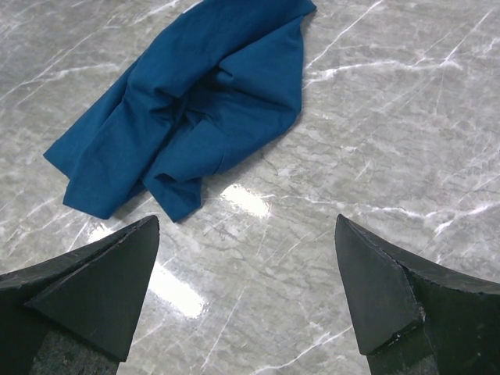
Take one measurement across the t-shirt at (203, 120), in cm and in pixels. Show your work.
Real size ≈ 16.2 cm
Edge pixels: (143, 52), (240, 162)
Apparent size = √((240 − 143)² + (162 − 52)²) = 147 px
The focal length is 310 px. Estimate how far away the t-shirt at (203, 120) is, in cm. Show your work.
Distance = focal length × real size ÷ apparent size = 310 × 16.2 ÷ 147 = 34.2 cm
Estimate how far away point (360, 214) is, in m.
0.321
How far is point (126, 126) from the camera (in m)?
0.360
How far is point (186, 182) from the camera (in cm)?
34.8
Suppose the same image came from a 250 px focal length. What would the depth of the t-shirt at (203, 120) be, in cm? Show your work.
Distance = focal length × real size ÷ apparent size = 250 × 16.2 ÷ 147 = 27.6 cm
